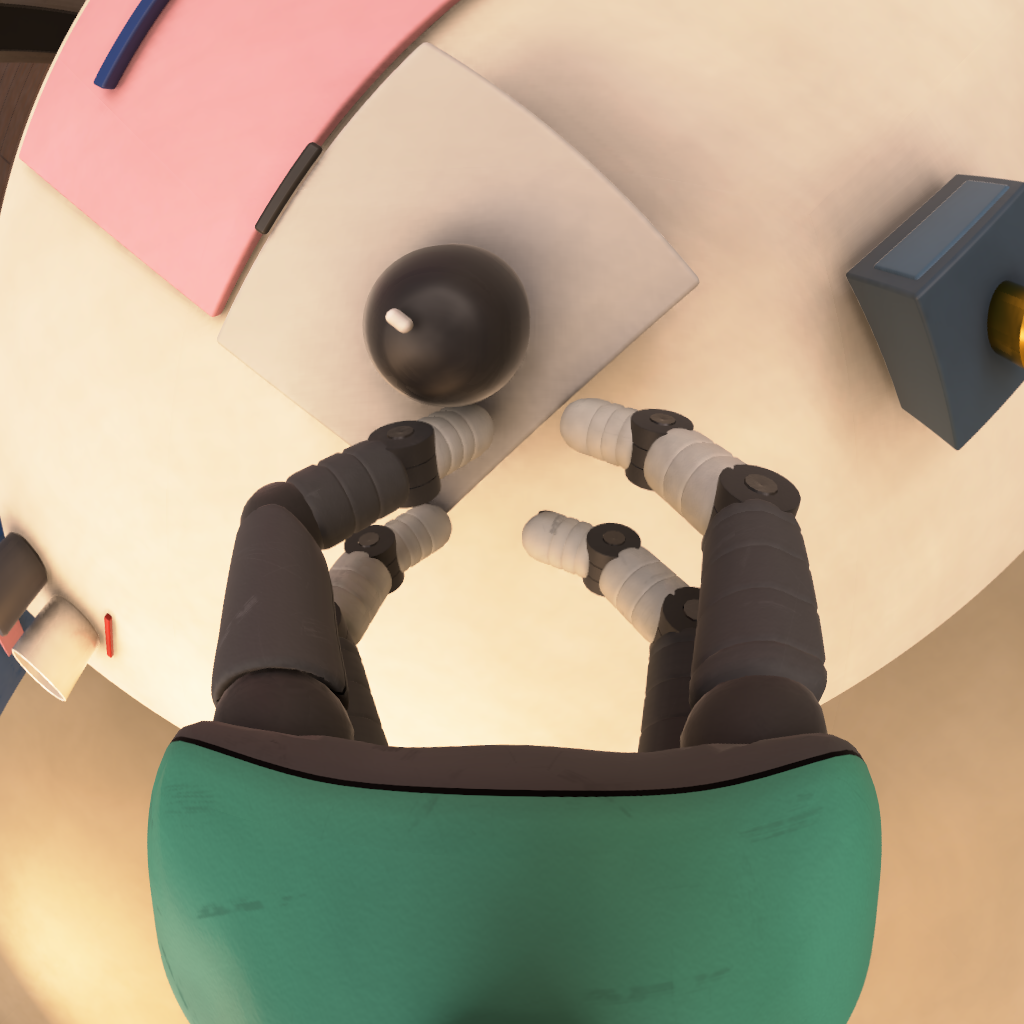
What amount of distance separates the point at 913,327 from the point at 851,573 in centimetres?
19.0

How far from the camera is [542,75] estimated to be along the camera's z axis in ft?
0.334

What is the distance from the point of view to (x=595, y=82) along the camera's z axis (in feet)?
0.336

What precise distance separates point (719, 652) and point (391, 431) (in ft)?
0.274

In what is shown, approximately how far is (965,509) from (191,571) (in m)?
0.565

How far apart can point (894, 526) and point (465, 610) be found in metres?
0.284

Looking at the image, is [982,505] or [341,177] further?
[982,505]

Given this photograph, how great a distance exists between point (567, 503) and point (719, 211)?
14.8 centimetres

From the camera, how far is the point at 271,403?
0.604 ft

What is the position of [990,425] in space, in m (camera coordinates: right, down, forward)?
(0.309, -0.056, 0.158)

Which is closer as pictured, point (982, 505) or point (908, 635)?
point (982, 505)

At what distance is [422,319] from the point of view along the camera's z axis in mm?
82

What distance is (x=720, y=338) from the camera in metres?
0.159

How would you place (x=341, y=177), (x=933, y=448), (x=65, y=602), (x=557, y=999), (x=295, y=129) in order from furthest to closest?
(x=65, y=602) > (x=933, y=448) > (x=295, y=129) > (x=341, y=177) > (x=557, y=999)

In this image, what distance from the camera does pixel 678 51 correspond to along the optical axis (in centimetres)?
8.9

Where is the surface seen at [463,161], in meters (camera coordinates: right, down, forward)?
(-0.012, -0.087, 0.084)

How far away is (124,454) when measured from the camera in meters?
0.202

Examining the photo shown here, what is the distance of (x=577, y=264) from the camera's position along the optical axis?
0.100m

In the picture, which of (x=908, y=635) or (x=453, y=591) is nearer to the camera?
(x=453, y=591)

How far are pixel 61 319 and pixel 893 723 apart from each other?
1.220 meters

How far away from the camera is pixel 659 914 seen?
0.065 feet

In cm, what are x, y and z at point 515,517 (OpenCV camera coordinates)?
(0.2, 0.3, 21.7)

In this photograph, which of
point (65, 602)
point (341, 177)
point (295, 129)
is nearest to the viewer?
point (341, 177)
